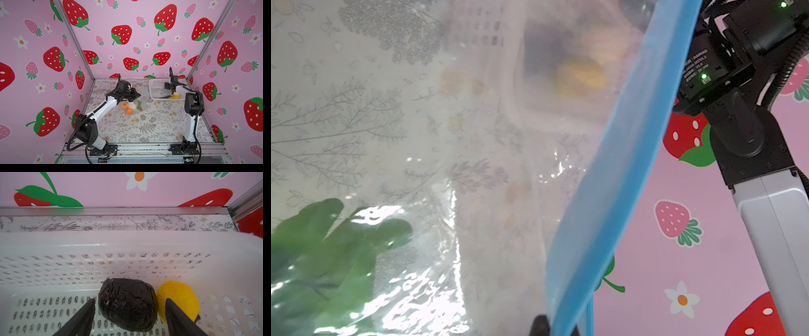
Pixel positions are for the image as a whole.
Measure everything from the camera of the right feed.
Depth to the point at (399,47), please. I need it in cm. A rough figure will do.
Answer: approx. 28 cm
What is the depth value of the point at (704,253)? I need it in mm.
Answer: approx. 667 mm
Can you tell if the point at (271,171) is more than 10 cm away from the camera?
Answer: yes
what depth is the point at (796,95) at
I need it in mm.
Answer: approx. 575 mm
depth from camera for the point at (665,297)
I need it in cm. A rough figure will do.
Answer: approx. 72 cm
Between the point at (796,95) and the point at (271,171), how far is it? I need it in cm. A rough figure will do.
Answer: approx. 71 cm
